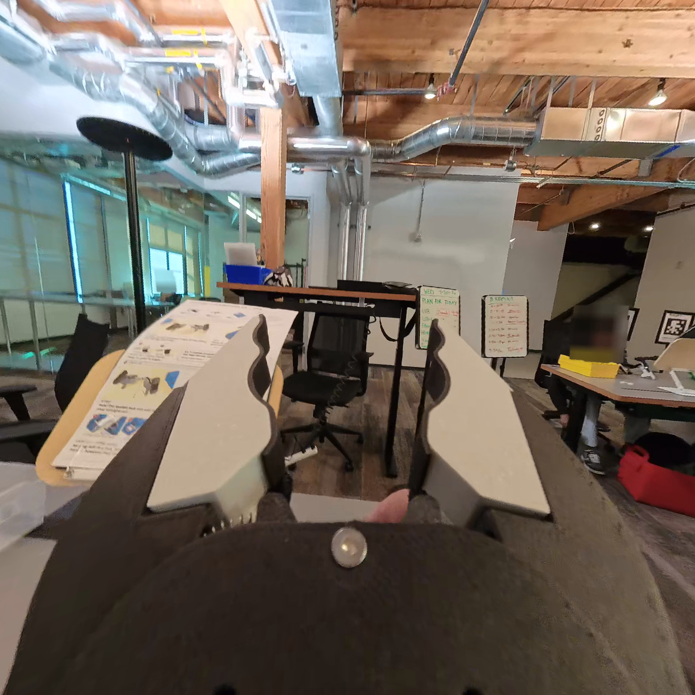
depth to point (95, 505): 59 millimetres.
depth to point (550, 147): 2715 millimetres.
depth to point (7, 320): 4004 millimetres.
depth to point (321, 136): 2820 millimetres.
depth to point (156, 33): 2213 millimetres.
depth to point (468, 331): 4535 millimetres.
